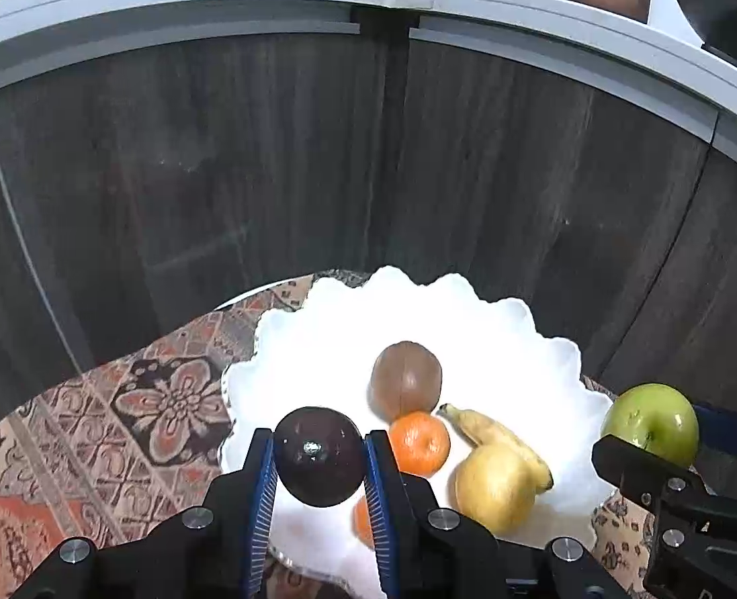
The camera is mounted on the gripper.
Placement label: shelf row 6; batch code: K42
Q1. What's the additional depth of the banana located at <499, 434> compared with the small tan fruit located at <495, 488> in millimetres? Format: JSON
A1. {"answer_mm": 57}

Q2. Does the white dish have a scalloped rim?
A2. Yes, the rim of the white dish is scalloped.

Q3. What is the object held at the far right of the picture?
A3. A green apple

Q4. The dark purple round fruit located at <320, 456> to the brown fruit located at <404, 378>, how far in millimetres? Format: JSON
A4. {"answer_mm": 198}

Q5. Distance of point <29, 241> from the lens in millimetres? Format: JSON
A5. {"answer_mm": 274}

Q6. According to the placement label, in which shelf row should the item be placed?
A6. The item should be placed in shelf row 6.

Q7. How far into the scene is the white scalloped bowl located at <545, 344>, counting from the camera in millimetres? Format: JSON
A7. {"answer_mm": 334}

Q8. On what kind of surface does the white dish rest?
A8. A patterned cloth

